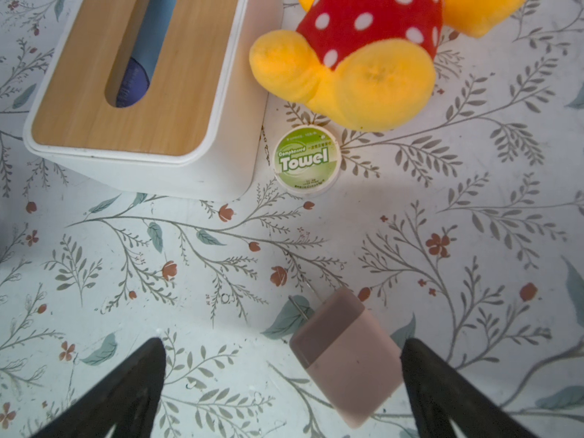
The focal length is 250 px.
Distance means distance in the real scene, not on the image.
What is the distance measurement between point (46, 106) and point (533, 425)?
30.7 centimetres

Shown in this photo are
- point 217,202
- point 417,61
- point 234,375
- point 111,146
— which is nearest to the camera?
point 417,61

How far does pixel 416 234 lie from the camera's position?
15.2 centimetres

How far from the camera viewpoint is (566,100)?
15.7 cm

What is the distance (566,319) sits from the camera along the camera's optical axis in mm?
132

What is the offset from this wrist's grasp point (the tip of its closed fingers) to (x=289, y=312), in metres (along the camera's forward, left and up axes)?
(0.056, -0.001, -0.005)

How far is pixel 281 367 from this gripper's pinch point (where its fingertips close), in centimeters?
6.0

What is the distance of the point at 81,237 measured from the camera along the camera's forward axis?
0.186 m

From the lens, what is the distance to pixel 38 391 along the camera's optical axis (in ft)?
0.534

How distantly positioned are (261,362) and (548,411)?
0.146 meters

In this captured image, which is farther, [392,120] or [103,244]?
[103,244]

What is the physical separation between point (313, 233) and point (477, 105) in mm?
134

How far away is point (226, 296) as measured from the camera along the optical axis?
160 millimetres

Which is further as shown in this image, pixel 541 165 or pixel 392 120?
pixel 541 165

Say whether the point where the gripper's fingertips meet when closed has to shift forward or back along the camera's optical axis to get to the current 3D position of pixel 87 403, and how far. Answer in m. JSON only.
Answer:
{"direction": "back", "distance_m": 0.033}

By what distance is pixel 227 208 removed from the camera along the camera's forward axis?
17.4 cm

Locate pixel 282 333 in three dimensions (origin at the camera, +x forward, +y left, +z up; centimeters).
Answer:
(15.0, 0.6, -6.5)

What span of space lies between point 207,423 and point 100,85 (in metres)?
0.195

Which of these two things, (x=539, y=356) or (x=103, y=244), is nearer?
(x=539, y=356)

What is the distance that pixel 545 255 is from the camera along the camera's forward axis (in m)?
0.140

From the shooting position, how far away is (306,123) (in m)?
0.179

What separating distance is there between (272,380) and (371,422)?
0.056 m

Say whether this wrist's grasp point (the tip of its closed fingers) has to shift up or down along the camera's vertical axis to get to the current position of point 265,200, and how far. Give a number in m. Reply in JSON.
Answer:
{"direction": "up", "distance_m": 0.061}

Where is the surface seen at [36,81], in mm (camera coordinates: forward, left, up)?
(235, 258, 129)

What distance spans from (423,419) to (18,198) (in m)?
0.316

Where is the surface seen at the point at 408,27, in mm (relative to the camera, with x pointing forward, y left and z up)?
(114, -54, 83)

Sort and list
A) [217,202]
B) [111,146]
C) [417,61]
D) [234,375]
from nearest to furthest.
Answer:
[417,61] < [111,146] < [234,375] < [217,202]
